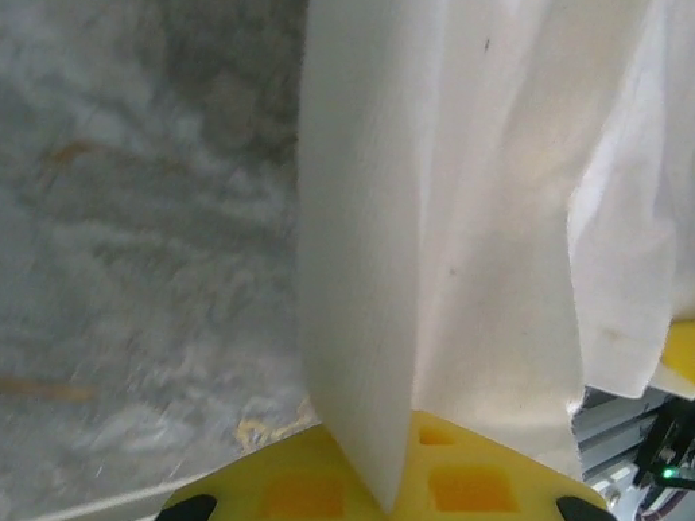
Input: When you look at this photo, can you tell me which of the two, the surface at (597, 496) or the surface at (605, 178), is positioned farther away from the camera that took it?
Output: surface at (605, 178)
Input: When you look at this picture and think about how far things are from the camera, which would you say is nearer, the surface at (76, 466) or the surface at (360, 362)?
Output: surface at (360, 362)
Input: How far is the surface at (139, 194) from the surface at (252, 462), in cm? Leave out the unit.
Output: 4.7
Input: Which is more close to camera, the surface at (252, 462) or the surface at (573, 146)?
Output: surface at (252, 462)
Input: The surface at (139, 194) — depth, in cm? Leave out the unit.
Output: 8.9
Input: Estimate, in the real 3D scene, the distance from the surface at (76, 466) to the surface at (605, 178). In cm, please. Leave out the unit.
Output: 15.9
